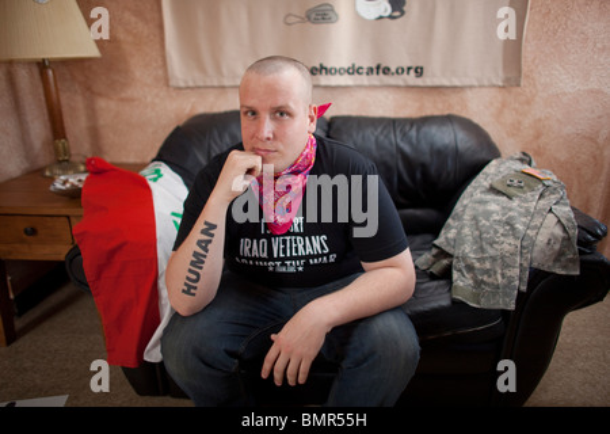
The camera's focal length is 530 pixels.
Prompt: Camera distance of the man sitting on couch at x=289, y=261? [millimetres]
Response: 1442 millimetres.

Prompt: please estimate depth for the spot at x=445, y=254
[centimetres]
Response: 173.3 centimetres.

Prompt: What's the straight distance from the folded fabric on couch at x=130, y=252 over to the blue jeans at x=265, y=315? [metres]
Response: 0.440 metres.

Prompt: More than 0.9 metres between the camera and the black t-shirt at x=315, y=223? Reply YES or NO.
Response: YES.

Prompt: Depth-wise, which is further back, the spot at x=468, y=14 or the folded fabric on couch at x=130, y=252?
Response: The spot at x=468, y=14.

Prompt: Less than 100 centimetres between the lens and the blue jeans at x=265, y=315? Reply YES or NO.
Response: NO.

